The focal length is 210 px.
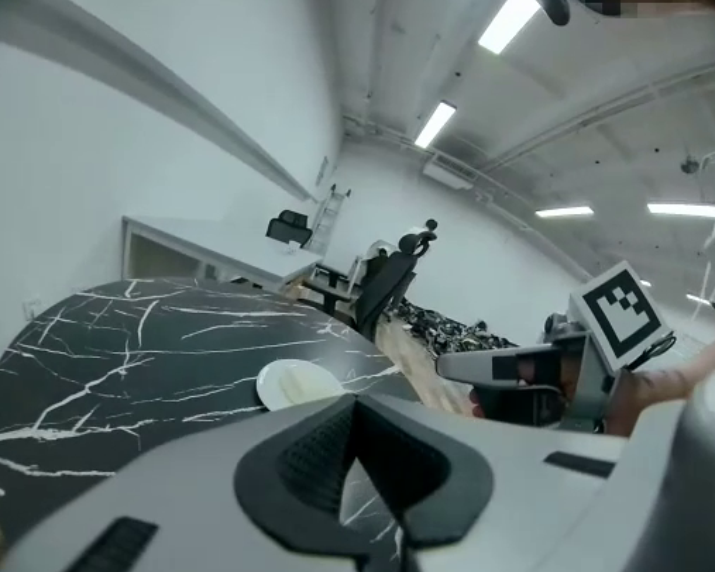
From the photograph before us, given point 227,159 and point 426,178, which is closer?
point 227,159

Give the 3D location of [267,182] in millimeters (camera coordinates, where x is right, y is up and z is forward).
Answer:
(-1021, 1190, 2198)

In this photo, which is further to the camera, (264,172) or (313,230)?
(313,230)

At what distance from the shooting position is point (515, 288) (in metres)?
4.479

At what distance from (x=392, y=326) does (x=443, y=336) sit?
0.815m

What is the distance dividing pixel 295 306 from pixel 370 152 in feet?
15.222

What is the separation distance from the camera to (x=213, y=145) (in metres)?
1.210

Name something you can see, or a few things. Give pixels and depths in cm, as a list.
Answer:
- plate [299,385]: 34.5 cm

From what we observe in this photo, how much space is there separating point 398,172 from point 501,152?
6.780 feet

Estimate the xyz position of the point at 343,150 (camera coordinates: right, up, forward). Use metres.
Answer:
(-0.301, 2.982, 4.234)

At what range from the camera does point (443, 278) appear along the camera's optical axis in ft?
14.845

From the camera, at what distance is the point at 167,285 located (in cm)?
46.2

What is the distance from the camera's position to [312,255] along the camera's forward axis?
1.606 m

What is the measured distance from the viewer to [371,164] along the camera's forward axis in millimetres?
4256

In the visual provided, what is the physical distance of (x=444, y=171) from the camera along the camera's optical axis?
145.57 inches

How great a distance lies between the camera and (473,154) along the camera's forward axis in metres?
3.523

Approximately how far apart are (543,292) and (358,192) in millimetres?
5174

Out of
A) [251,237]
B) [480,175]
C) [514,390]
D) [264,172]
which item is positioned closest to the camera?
[514,390]
